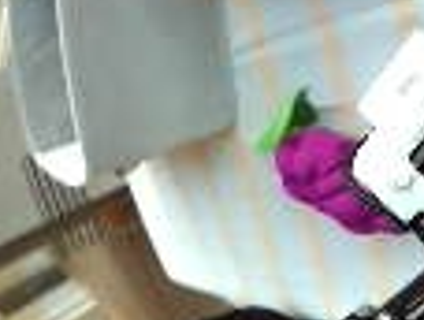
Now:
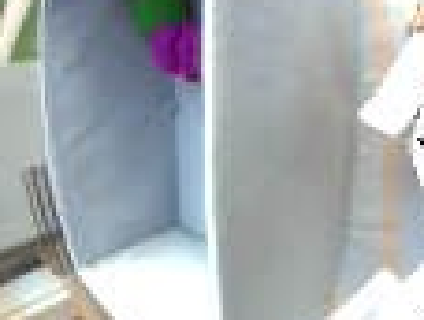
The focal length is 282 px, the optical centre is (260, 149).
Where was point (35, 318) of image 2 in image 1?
out of view
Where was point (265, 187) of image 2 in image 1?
out of view
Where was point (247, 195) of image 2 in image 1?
out of view
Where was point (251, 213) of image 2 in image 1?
out of view
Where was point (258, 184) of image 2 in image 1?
out of view
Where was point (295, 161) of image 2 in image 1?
out of view
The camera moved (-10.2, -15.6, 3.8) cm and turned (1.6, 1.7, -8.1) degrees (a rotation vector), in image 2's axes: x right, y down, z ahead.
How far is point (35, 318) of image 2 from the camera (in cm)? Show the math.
In image 1: out of view, so can't triangulate
Estimated depth ≈ 396.0 cm
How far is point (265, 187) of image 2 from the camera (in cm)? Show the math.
In image 1: out of view, so can't triangulate
Estimated depth ≈ 12.4 cm
